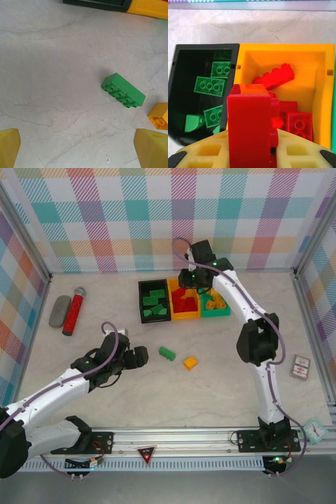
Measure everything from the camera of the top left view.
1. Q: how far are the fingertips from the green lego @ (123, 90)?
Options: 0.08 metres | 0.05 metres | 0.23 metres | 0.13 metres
0.13 metres
